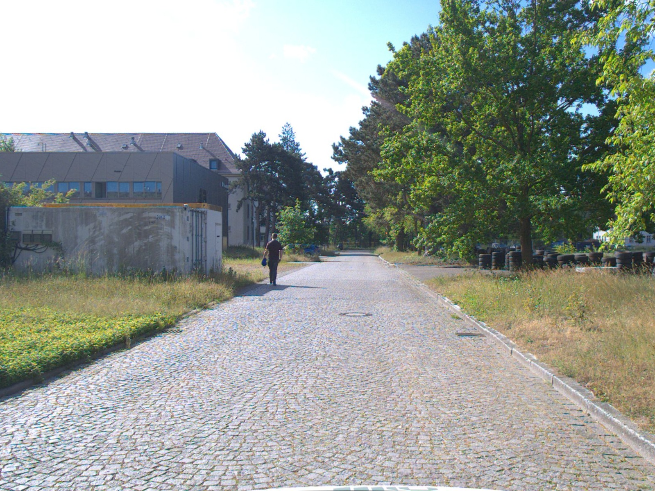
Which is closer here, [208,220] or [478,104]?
[478,104]

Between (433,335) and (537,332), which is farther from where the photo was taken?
(433,335)

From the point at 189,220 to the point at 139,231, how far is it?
5.48ft

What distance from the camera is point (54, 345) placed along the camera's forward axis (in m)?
8.76

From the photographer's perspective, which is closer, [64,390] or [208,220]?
[64,390]

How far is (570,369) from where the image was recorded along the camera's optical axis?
7433 mm

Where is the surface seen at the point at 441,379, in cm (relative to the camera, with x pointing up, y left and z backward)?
(-147, -131, -758)

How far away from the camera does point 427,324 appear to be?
1290 cm

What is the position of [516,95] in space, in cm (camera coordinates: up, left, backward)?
(456, -602, -2083)

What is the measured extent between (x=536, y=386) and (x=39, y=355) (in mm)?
5901

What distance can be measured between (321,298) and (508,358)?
9.66 meters

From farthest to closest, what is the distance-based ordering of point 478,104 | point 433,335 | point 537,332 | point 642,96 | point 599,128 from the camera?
point 478,104
point 599,128
point 433,335
point 537,332
point 642,96

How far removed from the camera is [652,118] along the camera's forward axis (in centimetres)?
842

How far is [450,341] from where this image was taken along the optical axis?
10656 millimetres

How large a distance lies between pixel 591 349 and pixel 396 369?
2382 mm

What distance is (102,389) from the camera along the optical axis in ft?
23.9

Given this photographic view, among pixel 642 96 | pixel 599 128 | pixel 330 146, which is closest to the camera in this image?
pixel 642 96

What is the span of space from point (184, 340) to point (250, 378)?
11.7 feet

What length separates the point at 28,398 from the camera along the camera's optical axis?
692 cm

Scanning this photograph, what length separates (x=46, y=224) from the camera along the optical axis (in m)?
22.1

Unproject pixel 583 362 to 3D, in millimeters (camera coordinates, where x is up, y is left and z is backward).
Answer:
(-1308, -3000, -7665)

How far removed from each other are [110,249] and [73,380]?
14.8 m

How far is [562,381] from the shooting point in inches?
289
